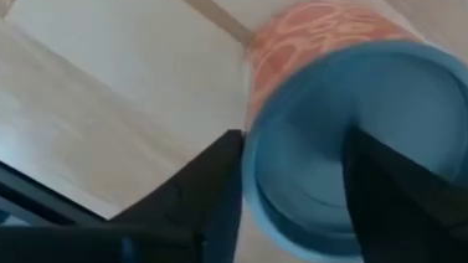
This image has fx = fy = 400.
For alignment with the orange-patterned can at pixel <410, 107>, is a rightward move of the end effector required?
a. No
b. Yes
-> b
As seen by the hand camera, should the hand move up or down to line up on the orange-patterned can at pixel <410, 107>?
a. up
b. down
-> a
